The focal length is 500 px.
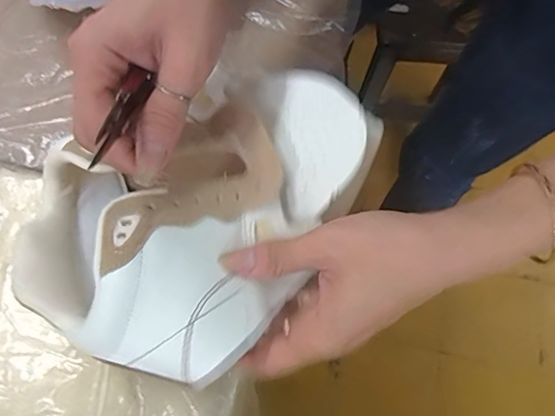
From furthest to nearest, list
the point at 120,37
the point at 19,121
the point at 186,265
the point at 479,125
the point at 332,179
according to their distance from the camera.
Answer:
the point at 479,125 > the point at 19,121 > the point at 332,179 > the point at 186,265 > the point at 120,37

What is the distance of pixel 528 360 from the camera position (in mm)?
1050

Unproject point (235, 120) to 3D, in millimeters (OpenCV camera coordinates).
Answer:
(-25, -52, 297)

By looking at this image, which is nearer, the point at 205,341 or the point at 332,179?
the point at 205,341

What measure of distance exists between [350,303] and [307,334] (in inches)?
1.06

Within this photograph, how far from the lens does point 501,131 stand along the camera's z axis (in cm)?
52.0

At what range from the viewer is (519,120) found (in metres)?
0.499

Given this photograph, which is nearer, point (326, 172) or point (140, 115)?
point (140, 115)

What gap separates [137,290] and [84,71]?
106 millimetres

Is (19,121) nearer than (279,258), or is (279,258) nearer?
(279,258)

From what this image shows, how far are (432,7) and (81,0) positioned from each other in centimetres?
56.6

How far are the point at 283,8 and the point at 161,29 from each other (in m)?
0.200

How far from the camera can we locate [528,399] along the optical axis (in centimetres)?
102.0

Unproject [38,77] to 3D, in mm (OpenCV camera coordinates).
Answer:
(-180, -98, 368)

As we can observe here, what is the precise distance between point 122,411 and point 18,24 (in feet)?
1.006

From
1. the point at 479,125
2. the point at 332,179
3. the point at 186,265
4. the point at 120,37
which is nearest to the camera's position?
the point at 120,37

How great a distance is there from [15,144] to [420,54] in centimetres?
57.5

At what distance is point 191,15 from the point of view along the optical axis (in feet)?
0.762

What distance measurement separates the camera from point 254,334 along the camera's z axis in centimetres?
25.0

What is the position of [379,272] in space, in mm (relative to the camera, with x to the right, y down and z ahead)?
(49, 31, 244)

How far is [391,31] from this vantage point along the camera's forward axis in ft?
2.371

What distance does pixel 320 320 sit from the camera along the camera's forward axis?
24.9 centimetres

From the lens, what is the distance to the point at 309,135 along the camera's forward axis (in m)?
0.302
